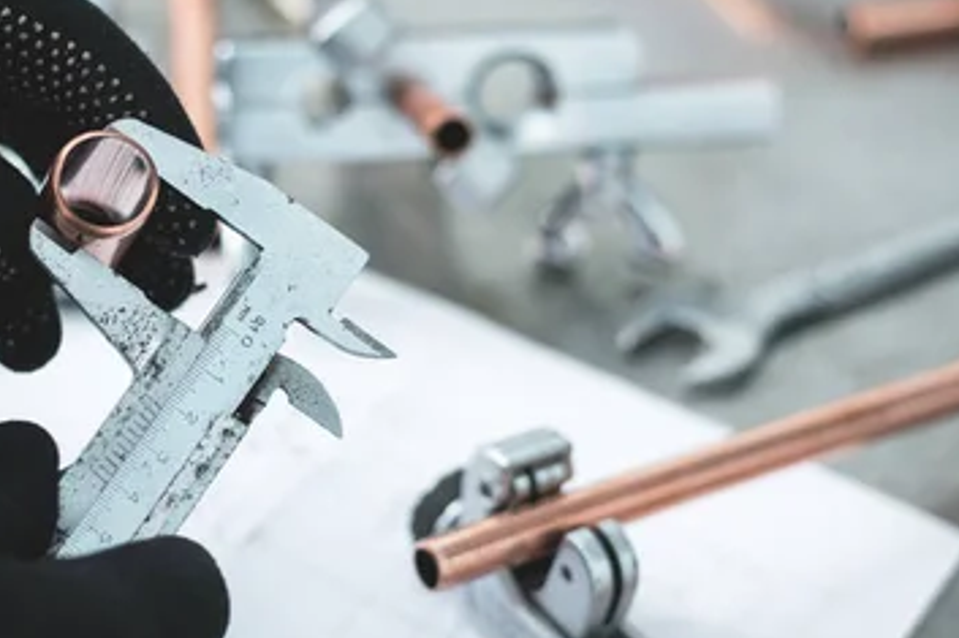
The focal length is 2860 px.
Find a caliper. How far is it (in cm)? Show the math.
Position in the image: (167, 348)
Edges: (161, 533), (199, 153)
Size in pixels = √((199 - 161)² + (533 - 153)²) = 382 px
Actual size ≈ 7.6 cm
Distance = focal length × actual size / size in pixels = 2860 × 7.6 / 382 = 56.9 cm
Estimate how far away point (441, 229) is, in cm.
78.7
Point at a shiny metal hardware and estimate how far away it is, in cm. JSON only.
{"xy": [558, 587], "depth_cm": 62.7}
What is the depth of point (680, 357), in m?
0.740
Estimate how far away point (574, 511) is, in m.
0.626
